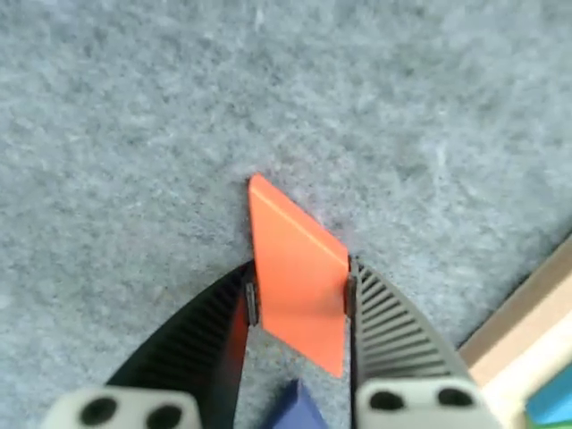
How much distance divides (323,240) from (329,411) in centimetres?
8.5

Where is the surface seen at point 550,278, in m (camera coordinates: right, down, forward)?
(0.071, 0.017, 0.109)

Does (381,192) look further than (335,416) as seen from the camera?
No

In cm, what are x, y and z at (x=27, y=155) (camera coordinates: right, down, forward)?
(-6.8, -1.6, 10.6)

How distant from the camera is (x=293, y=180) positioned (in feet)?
0.339

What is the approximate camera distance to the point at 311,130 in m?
0.095

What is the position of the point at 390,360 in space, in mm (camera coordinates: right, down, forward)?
(22, 30, 83)

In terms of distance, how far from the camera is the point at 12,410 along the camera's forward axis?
0.586 ft

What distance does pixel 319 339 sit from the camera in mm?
128

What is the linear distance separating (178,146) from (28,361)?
0.118 meters

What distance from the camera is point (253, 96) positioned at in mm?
92

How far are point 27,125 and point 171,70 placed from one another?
42mm

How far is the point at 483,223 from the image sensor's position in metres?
0.105

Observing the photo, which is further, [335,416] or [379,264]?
[335,416]

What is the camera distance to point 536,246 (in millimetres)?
108

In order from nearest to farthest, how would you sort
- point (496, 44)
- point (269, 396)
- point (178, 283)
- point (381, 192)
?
1. point (496, 44)
2. point (381, 192)
3. point (178, 283)
4. point (269, 396)

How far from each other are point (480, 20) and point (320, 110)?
0.036 metres

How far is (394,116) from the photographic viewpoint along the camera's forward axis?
0.092 m

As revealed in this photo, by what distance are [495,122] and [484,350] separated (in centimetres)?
6.9

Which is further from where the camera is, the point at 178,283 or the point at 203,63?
the point at 178,283

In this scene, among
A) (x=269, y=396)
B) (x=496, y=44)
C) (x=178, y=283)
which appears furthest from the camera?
(x=269, y=396)

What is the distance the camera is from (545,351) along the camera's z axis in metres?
0.125

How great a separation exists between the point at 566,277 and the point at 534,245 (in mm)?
11
